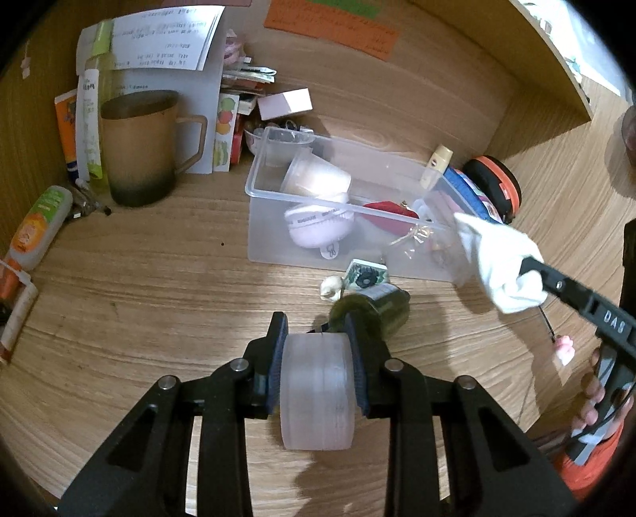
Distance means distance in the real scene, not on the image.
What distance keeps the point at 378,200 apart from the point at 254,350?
0.312 m

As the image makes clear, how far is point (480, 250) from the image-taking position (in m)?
0.153

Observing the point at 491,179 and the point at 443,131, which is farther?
the point at 443,131

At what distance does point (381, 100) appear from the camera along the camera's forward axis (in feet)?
1.171

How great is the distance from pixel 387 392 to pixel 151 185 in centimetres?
26.8

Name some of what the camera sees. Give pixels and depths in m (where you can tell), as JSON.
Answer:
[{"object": "dark green bottle", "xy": [377, 310], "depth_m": 0.144}, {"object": "translucent white round container", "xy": [318, 394], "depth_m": 0.088}, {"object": "pink puff", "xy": [318, 227], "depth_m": 0.186}, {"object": "brown mug", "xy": [139, 147], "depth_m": 0.168}, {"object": "clear plastic bin", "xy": [258, 199]}, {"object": "sock", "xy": [501, 259], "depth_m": 0.145}]

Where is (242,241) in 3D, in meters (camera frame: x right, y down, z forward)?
(-0.072, -0.015, 0.224)

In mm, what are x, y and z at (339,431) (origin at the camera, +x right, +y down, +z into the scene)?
(9, 73, 84)

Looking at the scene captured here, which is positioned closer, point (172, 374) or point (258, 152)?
point (172, 374)

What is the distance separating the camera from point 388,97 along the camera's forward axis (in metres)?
0.353

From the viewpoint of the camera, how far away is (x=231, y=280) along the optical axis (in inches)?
7.49

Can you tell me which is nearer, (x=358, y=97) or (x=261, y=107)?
(x=261, y=107)

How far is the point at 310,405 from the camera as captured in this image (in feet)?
0.281

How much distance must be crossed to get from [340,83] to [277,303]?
35.7 centimetres

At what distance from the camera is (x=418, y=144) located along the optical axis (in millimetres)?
428

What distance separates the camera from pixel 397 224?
0.613ft

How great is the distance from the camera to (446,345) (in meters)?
0.200

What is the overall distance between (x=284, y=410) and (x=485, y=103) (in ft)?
1.990
